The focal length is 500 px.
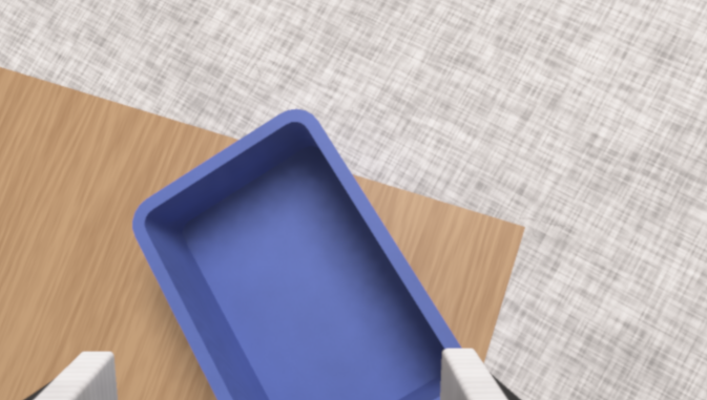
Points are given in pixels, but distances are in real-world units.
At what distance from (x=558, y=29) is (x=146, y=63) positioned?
0.848 ft

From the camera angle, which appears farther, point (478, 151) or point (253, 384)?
point (478, 151)

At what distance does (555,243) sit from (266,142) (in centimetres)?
16.7

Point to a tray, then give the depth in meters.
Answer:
(295,298), 0.284 meters

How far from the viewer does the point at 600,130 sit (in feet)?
0.94

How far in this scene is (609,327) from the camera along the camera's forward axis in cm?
26.8

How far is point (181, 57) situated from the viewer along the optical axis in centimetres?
32.3

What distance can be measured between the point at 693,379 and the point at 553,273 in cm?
8.4

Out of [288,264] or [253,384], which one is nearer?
[253,384]

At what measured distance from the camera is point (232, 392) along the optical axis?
0.782ft

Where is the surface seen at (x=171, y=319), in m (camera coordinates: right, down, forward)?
(-0.110, 0.072, 0.293)

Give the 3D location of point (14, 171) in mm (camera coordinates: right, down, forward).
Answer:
(-226, -19, 321)

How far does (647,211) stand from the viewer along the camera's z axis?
0.906 ft

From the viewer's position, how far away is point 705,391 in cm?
25.8

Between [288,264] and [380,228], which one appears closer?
[380,228]

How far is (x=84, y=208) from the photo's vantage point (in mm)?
311

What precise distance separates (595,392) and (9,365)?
0.34 m

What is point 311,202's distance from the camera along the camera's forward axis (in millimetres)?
293
